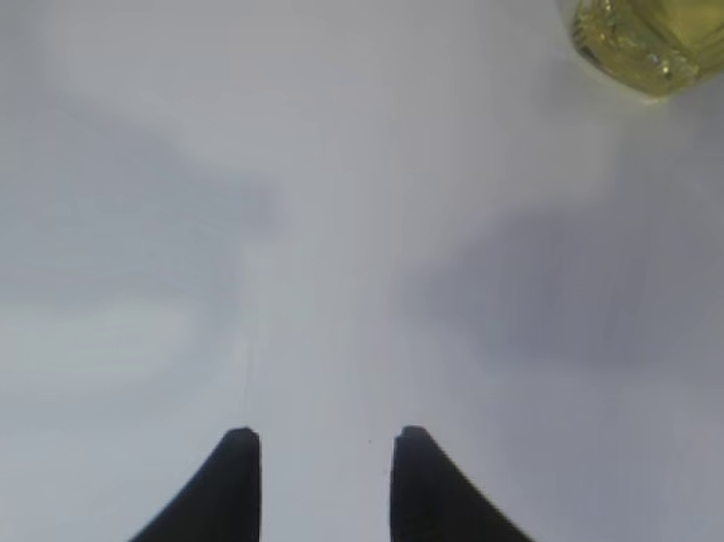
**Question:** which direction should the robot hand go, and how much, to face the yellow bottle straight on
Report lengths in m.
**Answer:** 0.135 to the right / 0.072 up

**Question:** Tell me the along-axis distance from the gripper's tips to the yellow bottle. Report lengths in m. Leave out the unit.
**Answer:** 0.190

